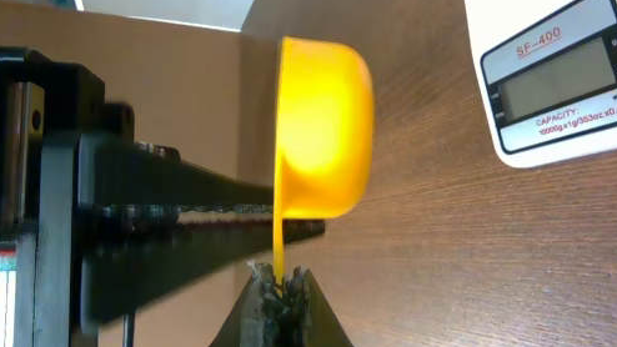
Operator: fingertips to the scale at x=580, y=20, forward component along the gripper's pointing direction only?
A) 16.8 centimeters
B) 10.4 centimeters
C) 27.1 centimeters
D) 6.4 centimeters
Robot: B) 10.4 centimeters
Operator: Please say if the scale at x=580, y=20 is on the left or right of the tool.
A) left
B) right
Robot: B) right
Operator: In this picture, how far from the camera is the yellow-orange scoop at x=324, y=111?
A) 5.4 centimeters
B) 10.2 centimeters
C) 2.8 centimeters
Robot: B) 10.2 centimeters
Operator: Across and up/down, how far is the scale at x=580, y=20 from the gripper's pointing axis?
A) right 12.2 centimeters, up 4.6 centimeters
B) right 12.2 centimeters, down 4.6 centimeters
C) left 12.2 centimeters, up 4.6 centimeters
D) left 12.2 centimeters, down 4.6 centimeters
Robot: A) right 12.2 centimeters, up 4.6 centimeters
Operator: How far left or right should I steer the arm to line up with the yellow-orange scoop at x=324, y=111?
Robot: Right 0.9 centimeters.
